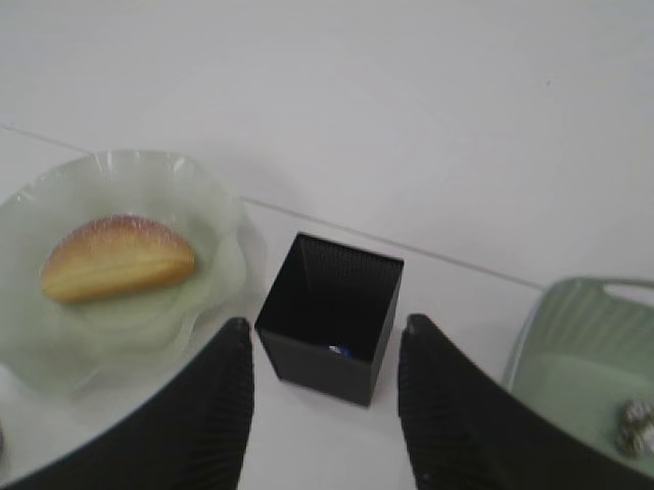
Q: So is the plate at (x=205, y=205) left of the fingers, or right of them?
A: The answer is left.
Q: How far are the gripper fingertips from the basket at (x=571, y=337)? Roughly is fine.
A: 30cm, roughly.
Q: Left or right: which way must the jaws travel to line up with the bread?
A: left
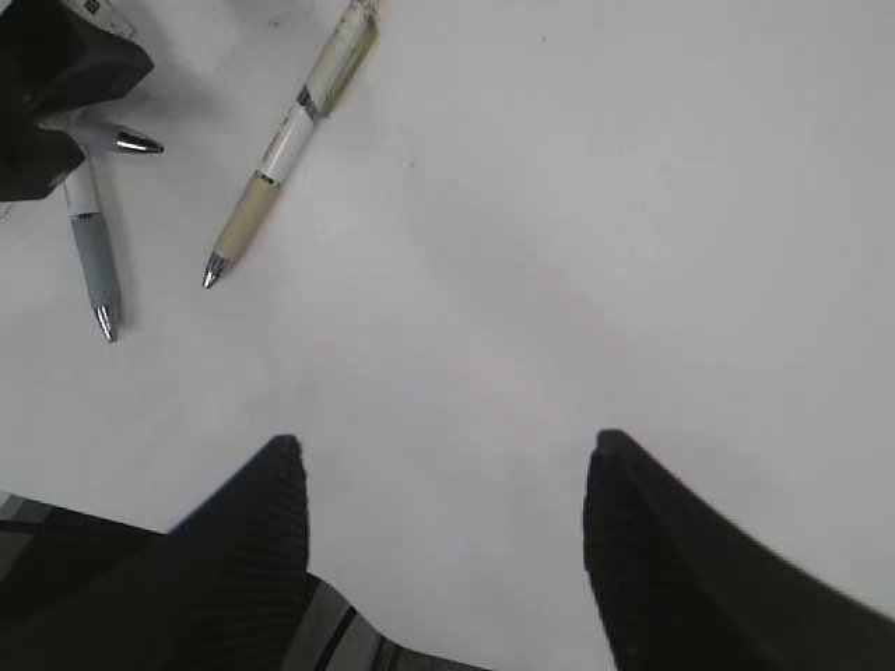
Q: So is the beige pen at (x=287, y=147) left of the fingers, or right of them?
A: The answer is left.
